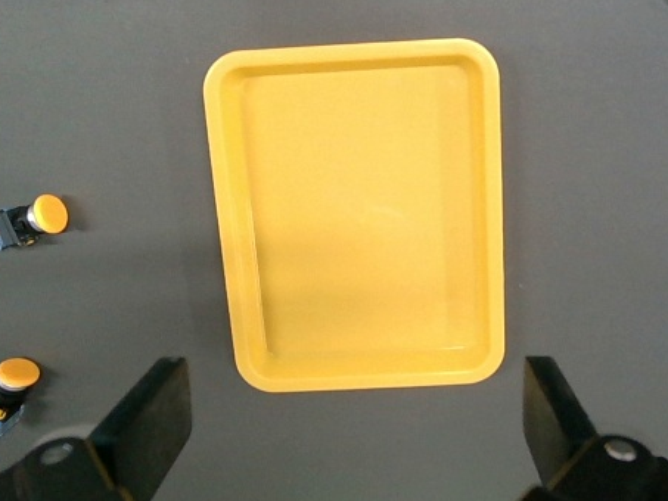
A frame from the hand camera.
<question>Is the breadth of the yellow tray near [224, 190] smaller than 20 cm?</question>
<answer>no</answer>
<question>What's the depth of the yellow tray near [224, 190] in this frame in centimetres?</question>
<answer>about 52.8 cm</answer>
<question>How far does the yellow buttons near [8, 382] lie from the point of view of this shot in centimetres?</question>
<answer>about 57.1 cm</answer>
